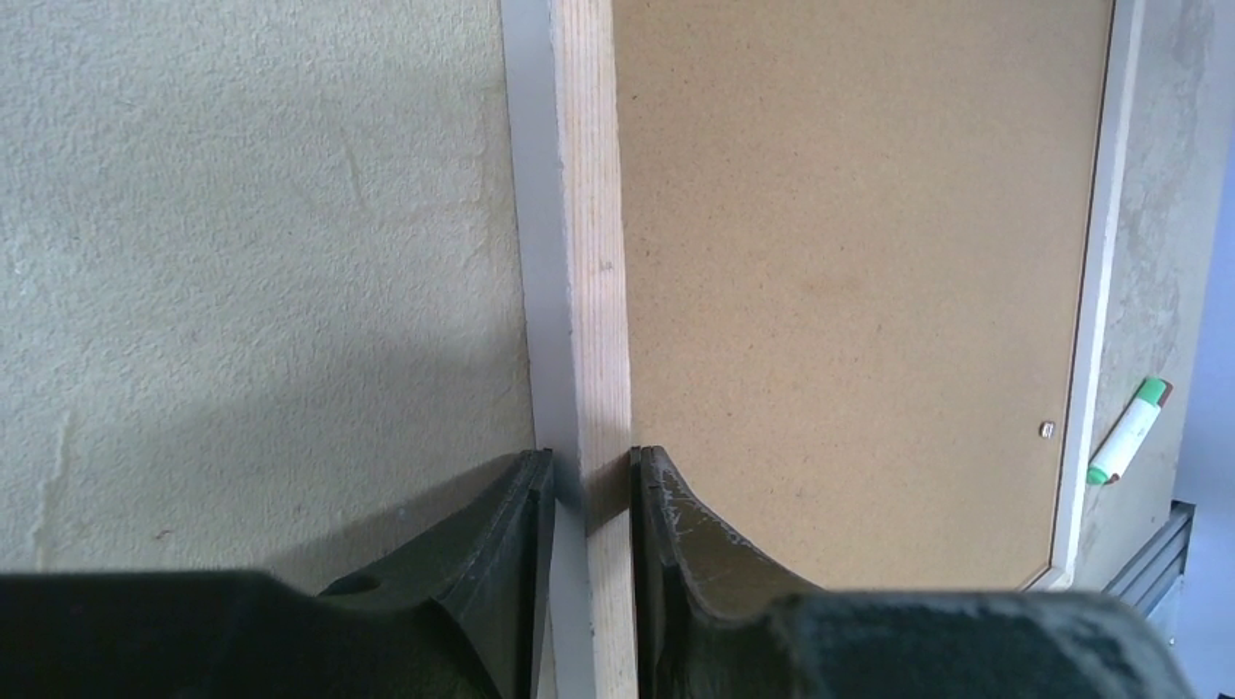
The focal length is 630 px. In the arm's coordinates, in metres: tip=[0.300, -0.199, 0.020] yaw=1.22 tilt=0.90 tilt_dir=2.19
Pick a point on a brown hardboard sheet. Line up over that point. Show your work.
Brown hardboard sheet: at (859, 134)
Where the gripper would land: (594, 461)
Gap right in the image ≈ 0.107 m
Gap up in the image ≈ 0.089 m
Image right, in the arm's axes = (cos(yaw), sin(yaw)) = (cos(1.22), sin(1.22)) = (0.344, 0.939)
Image up, in the arm's axes = (-sin(yaw), cos(yaw)) = (-0.939, 0.344)
Move = gap right * image right + gap up * image up = 0.107 * (0.344, 0.939) + 0.089 * (-0.939, 0.344) = (-0.047, 0.131) m
New position = tip + move = (0.300, -0.199) + (-0.047, 0.131) = (0.253, -0.068) m
Length of the move = sqrt((-0.047)^2 + 0.131^2) = 0.139 m
Lined up before moving (within 0.02 m)? 0.139 >= 0.02, so no
